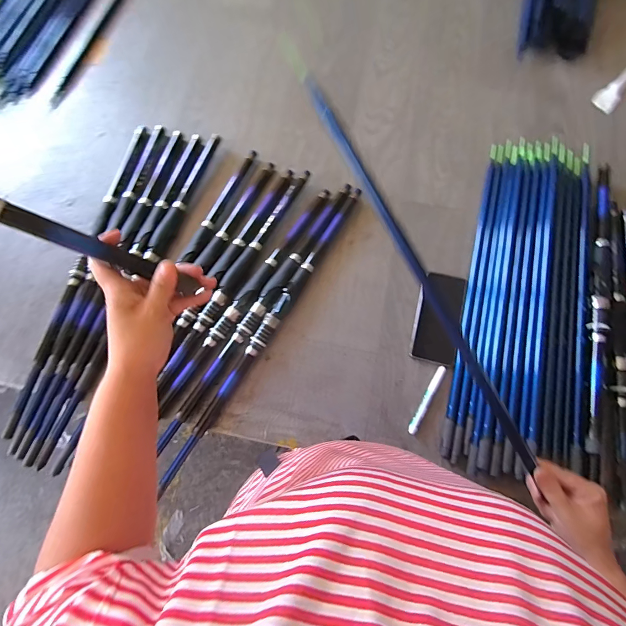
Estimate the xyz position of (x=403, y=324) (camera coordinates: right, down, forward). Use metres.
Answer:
(0.158, 0.020, 0.621)

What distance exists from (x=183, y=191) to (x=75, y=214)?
0.235 meters

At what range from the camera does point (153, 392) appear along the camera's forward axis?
35.0 centimetres

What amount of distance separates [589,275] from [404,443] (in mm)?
425

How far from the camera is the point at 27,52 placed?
847mm

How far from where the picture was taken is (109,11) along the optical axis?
89.9 centimetres

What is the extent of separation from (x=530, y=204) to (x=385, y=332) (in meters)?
0.353

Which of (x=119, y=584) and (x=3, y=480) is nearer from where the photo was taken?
(x=119, y=584)

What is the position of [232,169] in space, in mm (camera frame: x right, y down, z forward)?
(-163, -290, 719)

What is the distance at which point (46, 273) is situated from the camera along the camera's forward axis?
27.02 inches

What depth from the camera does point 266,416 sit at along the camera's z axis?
0.585m

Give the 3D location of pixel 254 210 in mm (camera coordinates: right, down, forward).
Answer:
(-112, -195, 676)

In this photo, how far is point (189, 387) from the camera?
59.3cm

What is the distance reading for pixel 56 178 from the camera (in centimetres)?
74.8

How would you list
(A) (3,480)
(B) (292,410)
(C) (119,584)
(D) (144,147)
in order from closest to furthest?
(C) (119,584) < (B) (292,410) < (D) (144,147) < (A) (3,480)

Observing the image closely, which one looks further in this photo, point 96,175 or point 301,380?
point 96,175

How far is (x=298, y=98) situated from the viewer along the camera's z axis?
0.754m

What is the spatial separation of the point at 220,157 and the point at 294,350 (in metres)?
0.431

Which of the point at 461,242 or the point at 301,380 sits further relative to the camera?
the point at 461,242

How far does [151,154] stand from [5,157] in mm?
322

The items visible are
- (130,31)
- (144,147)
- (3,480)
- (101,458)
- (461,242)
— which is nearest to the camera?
(101,458)

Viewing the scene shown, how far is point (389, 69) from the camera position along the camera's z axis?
777 mm

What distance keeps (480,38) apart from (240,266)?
741 mm
